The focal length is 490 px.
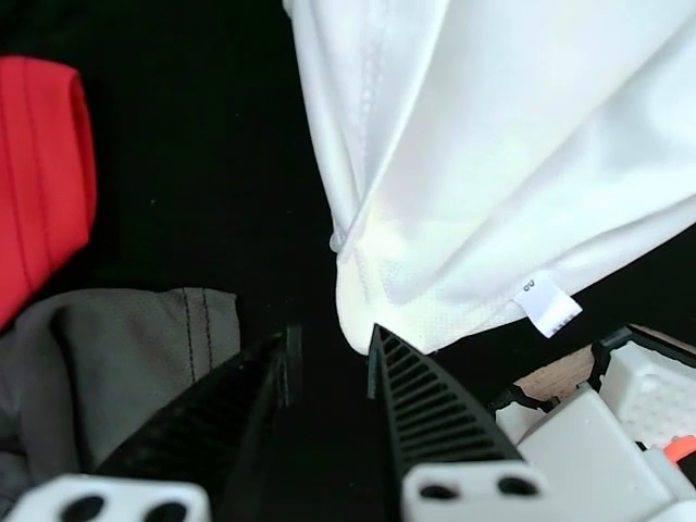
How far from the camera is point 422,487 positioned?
0.074 metres

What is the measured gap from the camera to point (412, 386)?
10.1 cm

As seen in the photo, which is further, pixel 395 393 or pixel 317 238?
pixel 317 238

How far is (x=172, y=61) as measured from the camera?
0.157 m

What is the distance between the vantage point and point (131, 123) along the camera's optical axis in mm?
165

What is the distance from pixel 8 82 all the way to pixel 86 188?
0.038m

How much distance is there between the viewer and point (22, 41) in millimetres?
151

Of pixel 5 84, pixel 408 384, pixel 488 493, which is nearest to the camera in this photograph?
pixel 488 493

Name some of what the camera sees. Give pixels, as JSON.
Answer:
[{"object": "grey shirt", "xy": [109, 347]}]

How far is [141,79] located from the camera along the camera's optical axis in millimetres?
159

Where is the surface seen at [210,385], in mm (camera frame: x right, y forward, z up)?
(-28, 101, -26)

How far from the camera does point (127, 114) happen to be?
164 millimetres

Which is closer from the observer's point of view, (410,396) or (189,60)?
(410,396)

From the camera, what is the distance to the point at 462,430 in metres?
0.088

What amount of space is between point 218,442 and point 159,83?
0.121 m

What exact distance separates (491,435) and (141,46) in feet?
0.487

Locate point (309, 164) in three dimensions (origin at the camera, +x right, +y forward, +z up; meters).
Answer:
(-0.013, 0.177, 0.033)

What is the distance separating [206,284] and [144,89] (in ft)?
0.240
